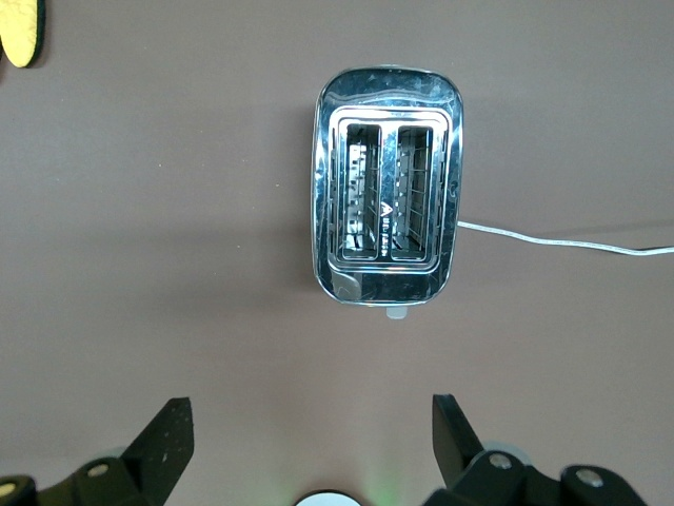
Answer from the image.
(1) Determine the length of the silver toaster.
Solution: It measures roughly 24.4 centimetres.
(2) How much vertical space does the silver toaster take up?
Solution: I'd say 18.3 centimetres.
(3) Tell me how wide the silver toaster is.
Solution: The silver toaster: about 15.4 centimetres.
